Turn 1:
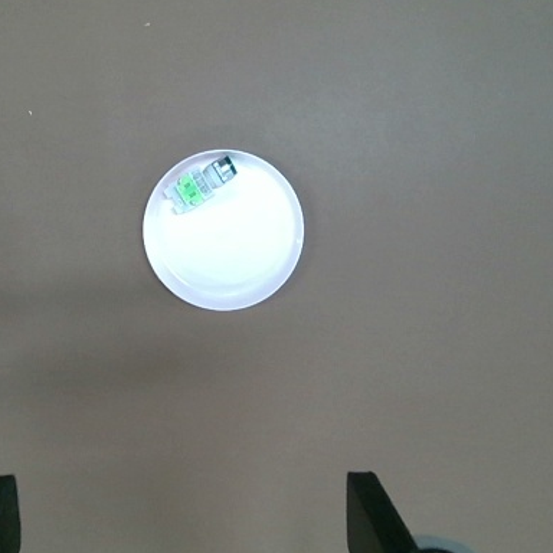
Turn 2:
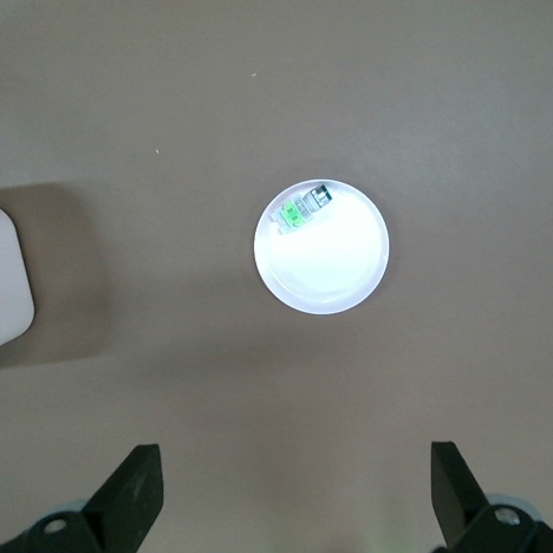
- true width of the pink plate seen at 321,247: 0.186m
